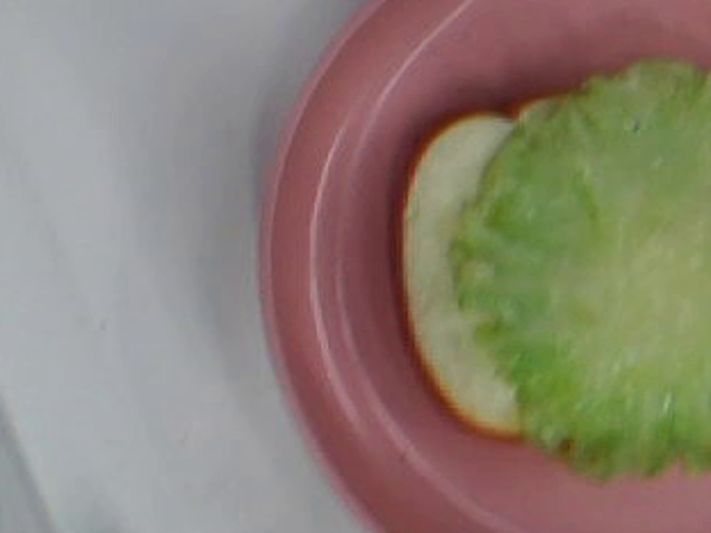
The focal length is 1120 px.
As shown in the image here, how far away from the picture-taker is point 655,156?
0.30m

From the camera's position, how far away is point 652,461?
300 mm

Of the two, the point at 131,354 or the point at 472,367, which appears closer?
the point at 472,367

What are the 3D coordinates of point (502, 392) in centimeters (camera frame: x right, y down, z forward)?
(3.9, 3.4, 30.2)

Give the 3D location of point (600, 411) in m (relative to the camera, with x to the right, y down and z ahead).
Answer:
(0.065, 0.038, 0.299)

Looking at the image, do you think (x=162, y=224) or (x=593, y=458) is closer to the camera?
(x=593, y=458)

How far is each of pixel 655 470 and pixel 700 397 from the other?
0.02 meters

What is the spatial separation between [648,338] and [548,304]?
0.03 m

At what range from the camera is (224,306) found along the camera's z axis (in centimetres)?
32.5

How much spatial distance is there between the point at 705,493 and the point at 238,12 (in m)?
0.19

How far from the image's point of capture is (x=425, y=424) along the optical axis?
0.32 metres

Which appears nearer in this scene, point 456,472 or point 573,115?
point 573,115

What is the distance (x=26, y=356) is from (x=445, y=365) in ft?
0.39

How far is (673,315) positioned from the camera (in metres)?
0.30

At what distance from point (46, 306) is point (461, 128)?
0.415 ft

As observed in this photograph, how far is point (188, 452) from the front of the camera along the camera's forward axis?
12.81 inches

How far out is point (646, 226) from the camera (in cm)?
29.8

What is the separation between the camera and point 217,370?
325 mm

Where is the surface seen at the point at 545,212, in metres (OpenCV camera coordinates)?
(0.051, -0.014, 0.298)

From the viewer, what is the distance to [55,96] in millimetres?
323

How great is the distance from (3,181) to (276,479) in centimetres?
11.4
